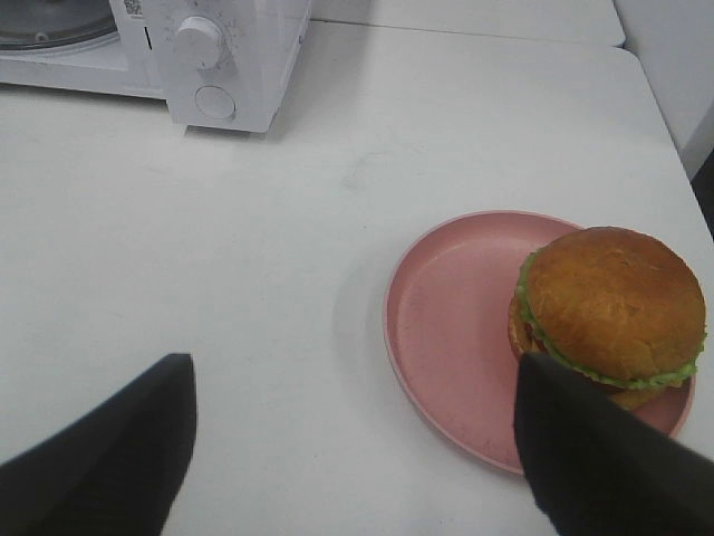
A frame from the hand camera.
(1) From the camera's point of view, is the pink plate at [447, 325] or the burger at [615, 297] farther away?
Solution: The pink plate
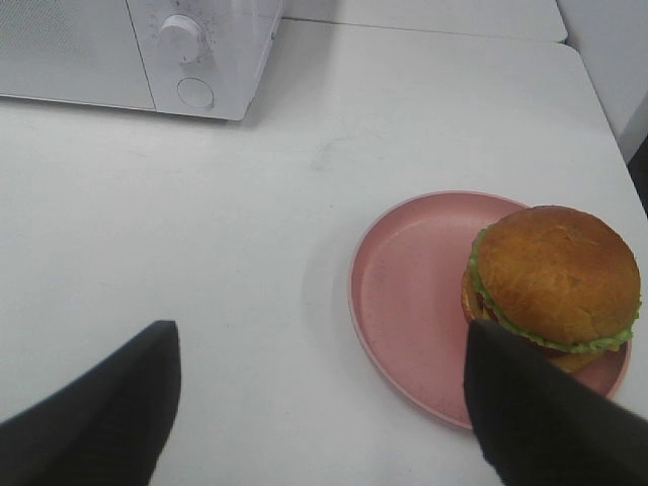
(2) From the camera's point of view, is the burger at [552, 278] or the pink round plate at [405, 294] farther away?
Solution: The pink round plate
